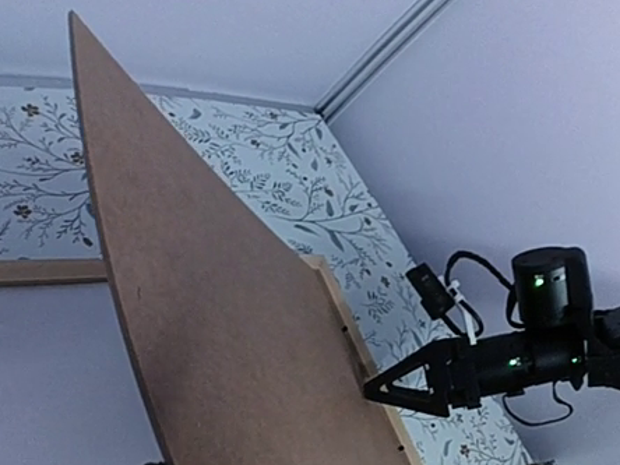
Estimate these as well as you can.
Is the surface at (571, 405) nearer to the camera than the surface at (85, 387), or the other way round? Answer in JSON.
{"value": "surface at (85, 387)"}
Is the surface at (71, 259) nearer to the camera than the surface at (462, 464), or the other way round? Answer in JSON.
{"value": "surface at (71, 259)"}
Is the surface at (508, 120) nearer to the camera than the surface at (511, 387), or the other way round? Answer in JSON.
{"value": "surface at (511, 387)"}
distance from camera to the surface at (539, 162)? Use cm. Answer in JSON.
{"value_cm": 64}
How far do you reckon the surface at (462, 464) is from the surface at (571, 405)? Use cm. Answer in JSON.
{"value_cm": 24}
Give the 3D distance separating the surface at (539, 162) and the surface at (511, 387). Use cm. Answer in JSON.
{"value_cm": 38}
